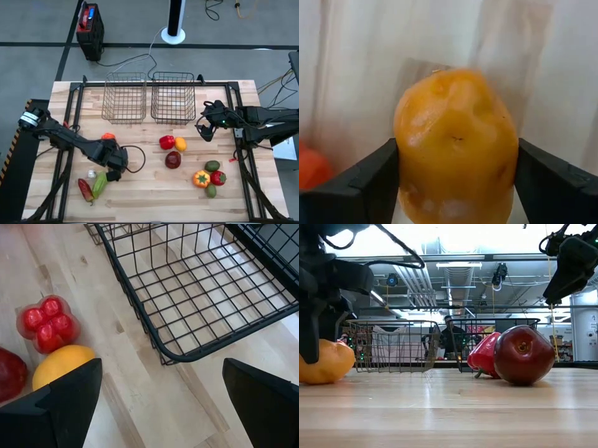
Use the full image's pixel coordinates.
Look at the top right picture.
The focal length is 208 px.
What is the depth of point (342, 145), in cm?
14.8
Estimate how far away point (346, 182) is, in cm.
6.2
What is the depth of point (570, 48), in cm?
12.9
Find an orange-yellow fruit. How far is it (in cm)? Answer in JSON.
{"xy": [454, 144], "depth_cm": 8.3}
